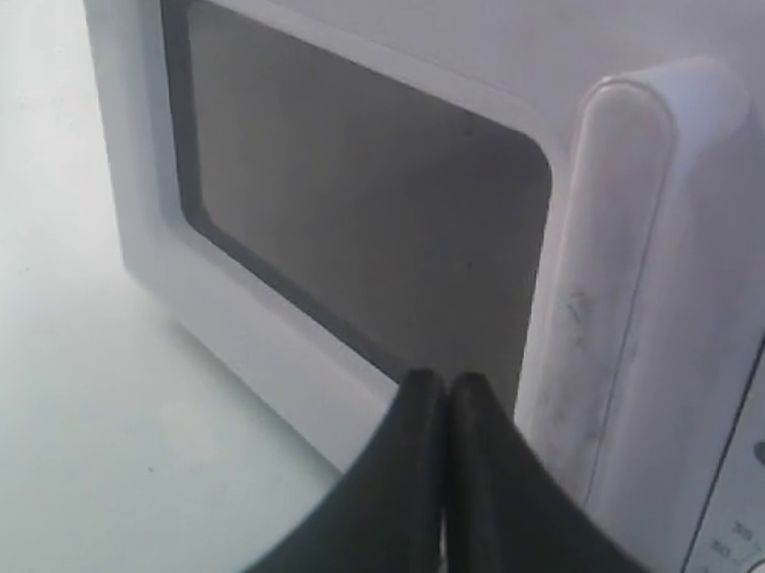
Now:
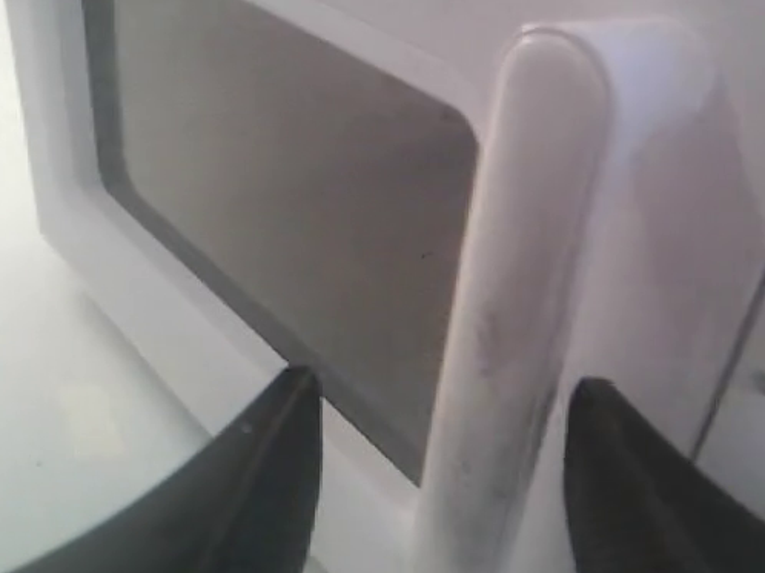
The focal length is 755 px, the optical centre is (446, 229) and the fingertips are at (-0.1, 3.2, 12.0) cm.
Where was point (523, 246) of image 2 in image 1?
[607, 244]
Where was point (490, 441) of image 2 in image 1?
[584, 394]
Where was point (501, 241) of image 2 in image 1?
[589, 242]
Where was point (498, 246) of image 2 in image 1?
[586, 246]
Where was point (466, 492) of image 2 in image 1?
[564, 438]
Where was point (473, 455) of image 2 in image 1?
[569, 408]
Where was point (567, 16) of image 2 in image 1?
[631, 64]
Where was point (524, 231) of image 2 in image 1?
[607, 233]
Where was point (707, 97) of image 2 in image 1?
[744, 120]
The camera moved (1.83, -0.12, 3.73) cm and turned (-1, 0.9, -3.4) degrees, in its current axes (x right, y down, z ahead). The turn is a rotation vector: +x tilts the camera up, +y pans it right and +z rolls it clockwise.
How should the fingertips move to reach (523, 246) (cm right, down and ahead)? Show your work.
Same point in image 1: (607, 244)
Lens distortion: small
With the camera's turn undone = (607, 244) rotated by (1, -0.9, 3.4) degrees = (594, 240)
Disparity in x = 594 - 523 = 71 px
Pixels from centre = 594 - 446 = 148 px
Depth = (focal length × move right - pixels from centre × move ahead) / disparity = (755 × 1.83 - 148 × 3.73) / 71 = (1381.65 - 552.04) / 71 = 829.61 / 71 = 11.7 cm
Right of the camera = (x - centre x) × depth / focal length = (523 - 446) × 11.7 / 755 = 1.2 cm
Down from the camera = (y - centre y) × depth / focal length = (246 - 229) × 11.7 / 755 = 0.3 cm
From the fingertips = (right, down, depth) - fingertips = (1.2, 0.3, 11.7) - (-0.1, 3.2, 12.0) = (1.3, -2.9, -0.3) cm
Is that point where the fingertips would close? no
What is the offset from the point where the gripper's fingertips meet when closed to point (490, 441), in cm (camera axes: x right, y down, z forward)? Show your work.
Same point in image 1: (584, 394)
Lens distortion: small
With the camera's turn undone = (584, 394) rotated by (1, -0.9, 3.4) degrees = (562, 387)
Disparity in x = 562 - 490 = 72 px
Pixels from centre = 562 - 446 = 116 px
Depth = (focal length × move right - pixels from centre × move ahead) / disparity = (755 × 1.83 - 116 × 3.73) / 72 = (1381.65 - 432.68) / 72 = 948.97 / 72 = 13.2 cm
Right of the camera = (x - centre x) × depth / focal length = (490 - 446) × 13.2 / 755 = 0.8 cm
Down from the camera = (y - centre y) × depth / focal length = (441 - 229) × 13.2 / 755 = 3.7 cm
From the fingertips = (right, down, depth) - fingertips = (0.8, 3.7, 13.2) - (-0.1, 3.2, 12.0) = (0.9, 0.5, 1.2) cm
Is that point where the fingertips would close? maybe
